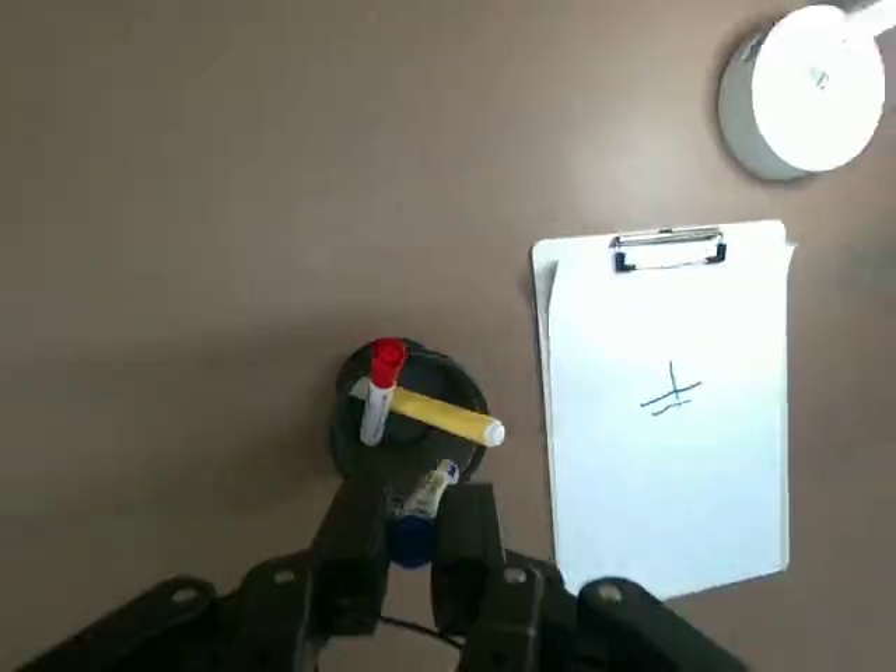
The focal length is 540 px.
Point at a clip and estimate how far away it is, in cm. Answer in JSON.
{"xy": [668, 251], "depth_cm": 42.0}
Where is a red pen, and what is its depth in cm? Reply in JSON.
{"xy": [381, 382], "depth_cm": 27.8}
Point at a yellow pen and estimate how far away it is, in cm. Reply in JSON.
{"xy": [441, 415], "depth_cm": 31.1}
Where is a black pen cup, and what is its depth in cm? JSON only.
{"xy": [417, 445], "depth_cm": 39.3}
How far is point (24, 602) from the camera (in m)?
0.356
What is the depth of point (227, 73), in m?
0.347
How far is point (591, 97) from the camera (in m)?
0.400
